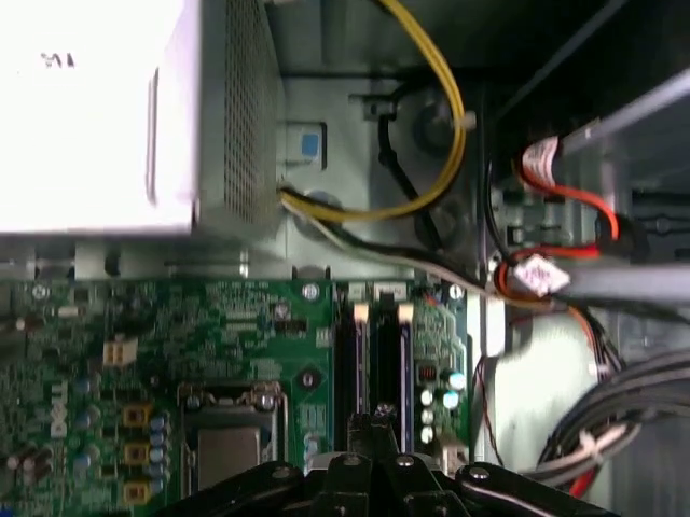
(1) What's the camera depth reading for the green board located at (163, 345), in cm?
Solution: 20.9 centimetres
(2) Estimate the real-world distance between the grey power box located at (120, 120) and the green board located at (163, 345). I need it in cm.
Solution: 16.0 centimetres
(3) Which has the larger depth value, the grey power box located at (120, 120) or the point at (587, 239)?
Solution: the point at (587, 239)
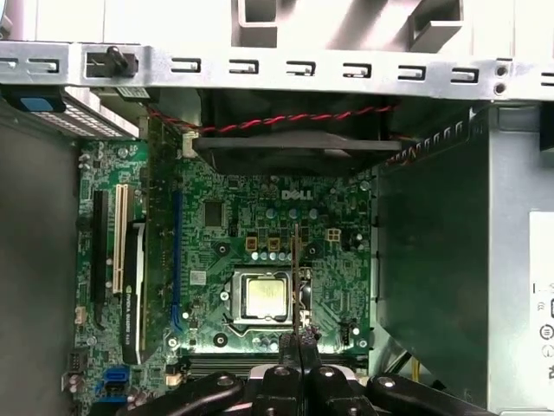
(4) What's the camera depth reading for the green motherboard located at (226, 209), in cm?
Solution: 28.6 centimetres
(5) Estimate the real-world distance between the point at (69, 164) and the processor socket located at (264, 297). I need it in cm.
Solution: 19.0 centimetres
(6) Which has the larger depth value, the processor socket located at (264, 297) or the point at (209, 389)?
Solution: the processor socket located at (264, 297)
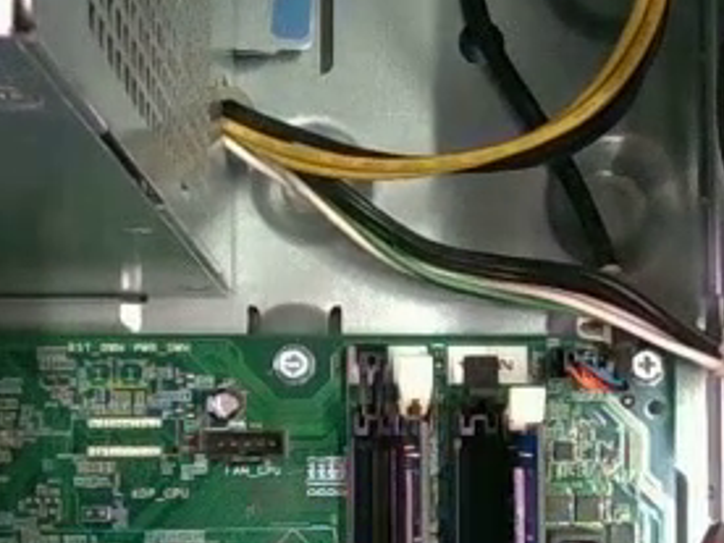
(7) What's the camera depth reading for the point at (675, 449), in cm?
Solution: 21.3 centimetres
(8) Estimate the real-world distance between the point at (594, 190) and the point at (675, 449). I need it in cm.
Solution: 5.9 centimetres
